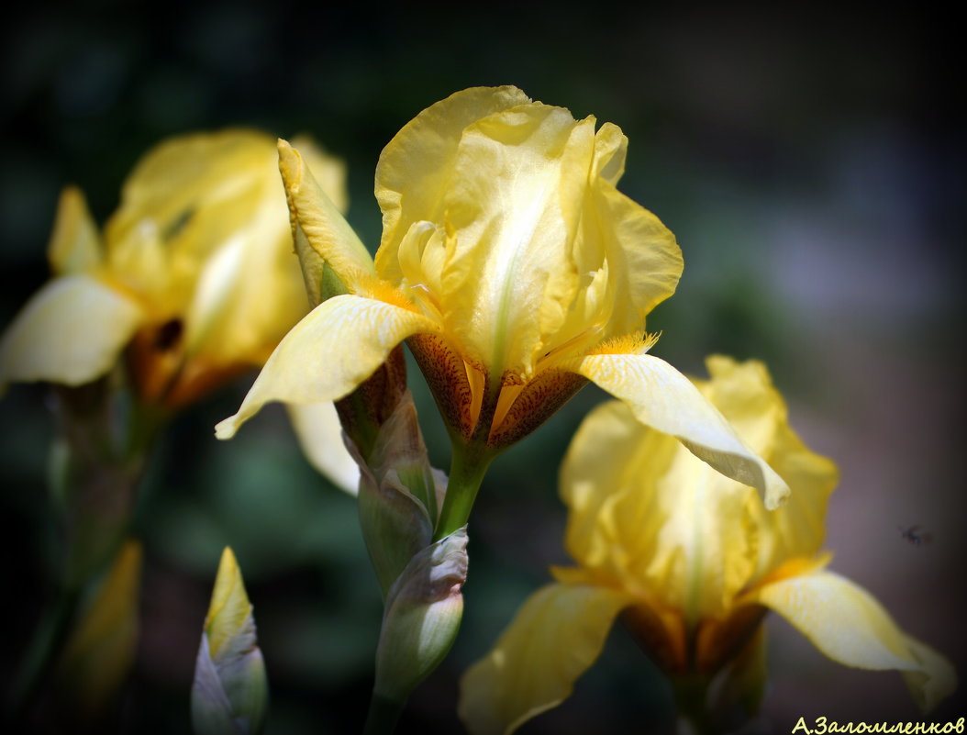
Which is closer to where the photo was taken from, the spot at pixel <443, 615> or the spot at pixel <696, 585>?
spot at pixel <443, 615>
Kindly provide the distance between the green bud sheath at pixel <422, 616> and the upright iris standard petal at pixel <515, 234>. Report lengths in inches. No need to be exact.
3
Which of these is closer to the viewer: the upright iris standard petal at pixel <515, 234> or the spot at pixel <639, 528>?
upright iris standard petal at pixel <515, 234>
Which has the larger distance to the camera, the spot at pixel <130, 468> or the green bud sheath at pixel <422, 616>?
spot at pixel <130, 468>
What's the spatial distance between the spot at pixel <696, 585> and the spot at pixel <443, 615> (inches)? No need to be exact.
3
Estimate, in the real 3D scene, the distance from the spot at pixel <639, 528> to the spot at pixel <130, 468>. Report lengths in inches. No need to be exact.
6
